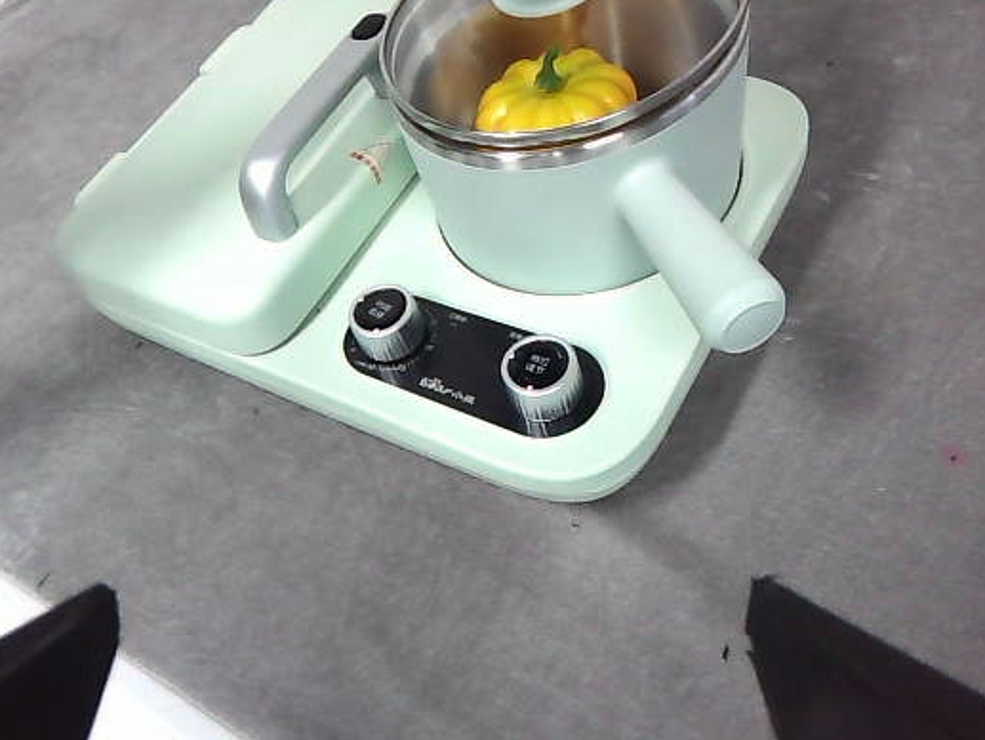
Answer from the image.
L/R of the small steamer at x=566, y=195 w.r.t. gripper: right
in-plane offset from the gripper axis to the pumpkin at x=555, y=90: right 6.0 centimeters, then up 6.2 centimeters
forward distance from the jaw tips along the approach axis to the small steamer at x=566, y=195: 25.6 centimeters
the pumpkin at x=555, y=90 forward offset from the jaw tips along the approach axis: 33.6 centimeters
